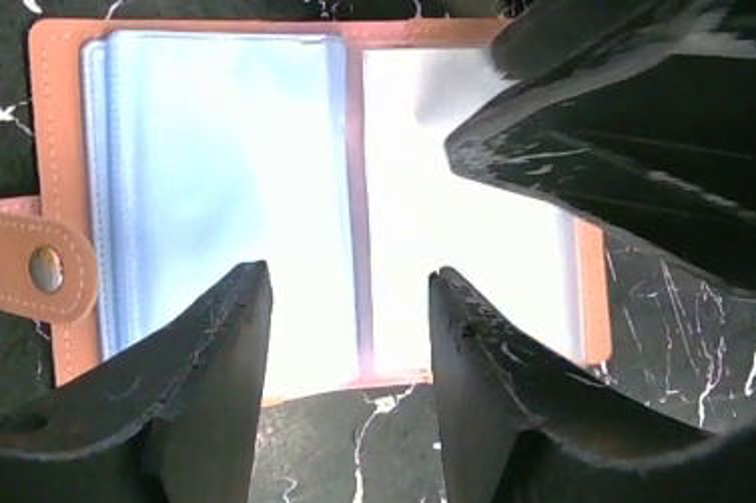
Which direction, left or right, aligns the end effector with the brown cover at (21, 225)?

Left

